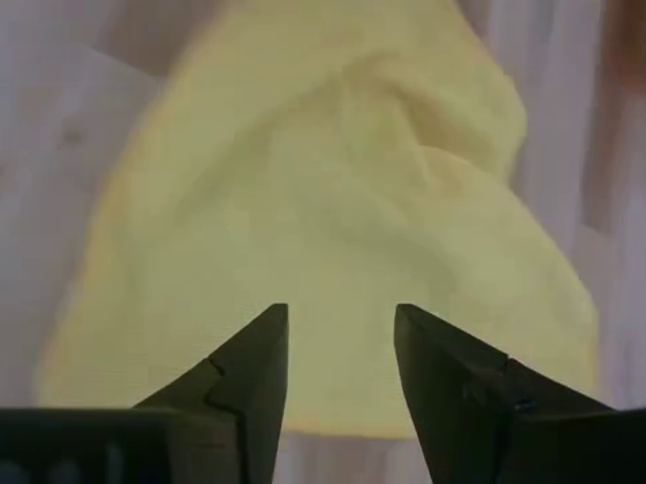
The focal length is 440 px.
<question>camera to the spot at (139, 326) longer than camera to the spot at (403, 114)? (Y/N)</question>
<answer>N</answer>
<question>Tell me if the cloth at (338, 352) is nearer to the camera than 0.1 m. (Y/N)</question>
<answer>N</answer>
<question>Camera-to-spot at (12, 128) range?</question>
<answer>0.197 m</answer>
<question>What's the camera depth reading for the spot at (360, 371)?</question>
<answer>0.225 m</answer>
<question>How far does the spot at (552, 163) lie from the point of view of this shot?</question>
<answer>0.302 m</answer>
